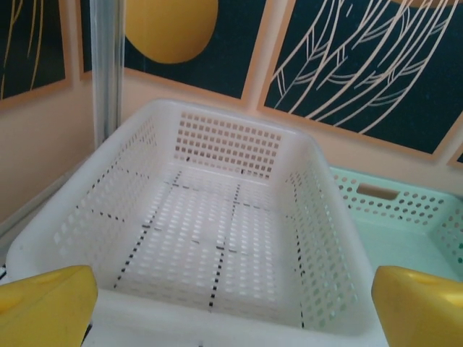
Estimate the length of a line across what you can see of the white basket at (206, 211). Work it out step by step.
Physical size ≈ 26.6 cm
Edges: (60, 190), (370, 265)
Apparent size = sqrt((370 - 60)^2 + (265 - 190)^2) = 319 px
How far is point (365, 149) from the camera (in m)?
0.51
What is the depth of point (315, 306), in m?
0.28
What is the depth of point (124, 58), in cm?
49.7
